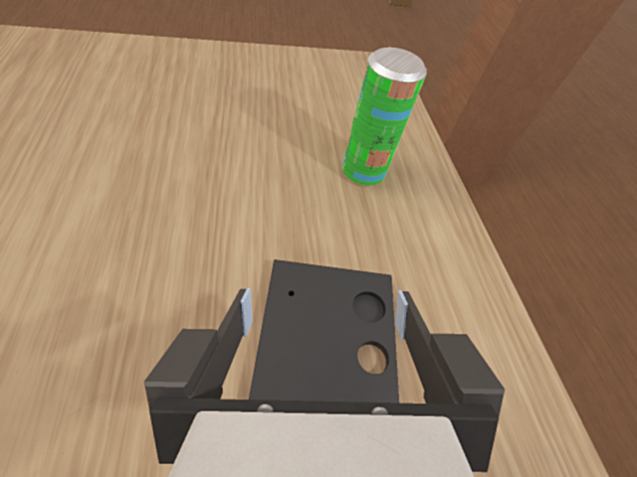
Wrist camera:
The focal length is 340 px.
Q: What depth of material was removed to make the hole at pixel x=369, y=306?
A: 0.007 m
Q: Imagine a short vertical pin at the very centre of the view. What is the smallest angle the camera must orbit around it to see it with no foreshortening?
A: 54°
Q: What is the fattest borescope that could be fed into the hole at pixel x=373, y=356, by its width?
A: 0.026 m
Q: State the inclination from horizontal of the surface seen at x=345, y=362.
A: 0°
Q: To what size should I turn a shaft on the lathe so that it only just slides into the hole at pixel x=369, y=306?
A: 0.029 m
